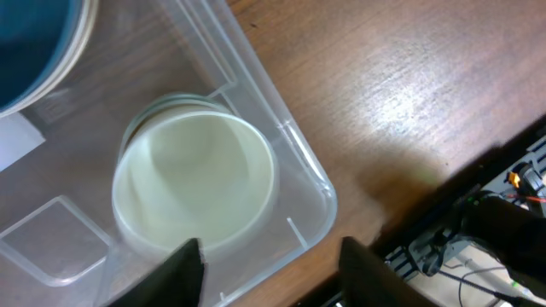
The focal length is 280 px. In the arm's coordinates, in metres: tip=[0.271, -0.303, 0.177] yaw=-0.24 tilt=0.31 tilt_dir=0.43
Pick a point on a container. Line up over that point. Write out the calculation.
Container: at (167, 47)
Where the gripper would land: (227, 140)
Offset right in the image ~ -0.047 m
Offset up in the image ~ 0.083 m
Image right, in the arm's axes = (cos(yaw), sin(yaw)) = (cos(-0.24), sin(-0.24)) = (0.971, -0.238)
Image up, in the arm's axes = (-sin(yaw), cos(yaw)) = (0.238, 0.971)
Move = offset right * image right + offset up * image up = -0.047 * (0.971, -0.238) + 0.083 * (0.238, 0.971) = (-0.026, 0.092) m
Target = tip + move = (0.271, -0.303) + (-0.026, 0.092) = (0.245, -0.211) m
Distance to move = sqrt((-0.026)**2 + 0.092**2) = 0.096 m
Lined up before the move (within 0.02 m)? 0.096 >= 0.02, so no
